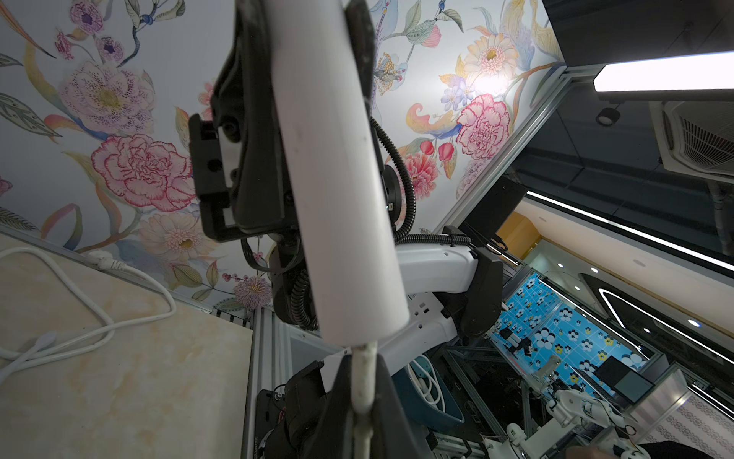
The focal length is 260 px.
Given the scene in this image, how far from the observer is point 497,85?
2.051 ft

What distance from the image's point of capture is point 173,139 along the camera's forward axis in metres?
0.465

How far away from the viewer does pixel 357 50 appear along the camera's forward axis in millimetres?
70

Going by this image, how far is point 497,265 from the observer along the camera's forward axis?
31.2 centimetres

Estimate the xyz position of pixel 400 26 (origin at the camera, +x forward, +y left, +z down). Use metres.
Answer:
(0.510, -0.073, -0.366)

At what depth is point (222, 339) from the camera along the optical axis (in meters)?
0.492

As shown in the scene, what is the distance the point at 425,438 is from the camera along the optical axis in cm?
67.7

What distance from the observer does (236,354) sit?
0.487 meters

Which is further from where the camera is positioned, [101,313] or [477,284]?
[101,313]

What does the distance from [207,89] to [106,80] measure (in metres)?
0.143

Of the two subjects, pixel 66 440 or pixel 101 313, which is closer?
pixel 66 440

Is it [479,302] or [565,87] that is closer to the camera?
[479,302]

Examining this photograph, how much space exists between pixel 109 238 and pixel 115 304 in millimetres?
158

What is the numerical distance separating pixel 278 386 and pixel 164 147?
464mm

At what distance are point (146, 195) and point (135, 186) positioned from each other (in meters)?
0.021

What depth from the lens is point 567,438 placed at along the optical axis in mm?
706

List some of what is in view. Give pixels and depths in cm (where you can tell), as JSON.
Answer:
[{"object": "white cable", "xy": [79, 294]}, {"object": "plug", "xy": [363, 377], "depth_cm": 6.8}]

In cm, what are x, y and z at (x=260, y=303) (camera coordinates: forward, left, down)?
(63.9, 25.7, 18.5)
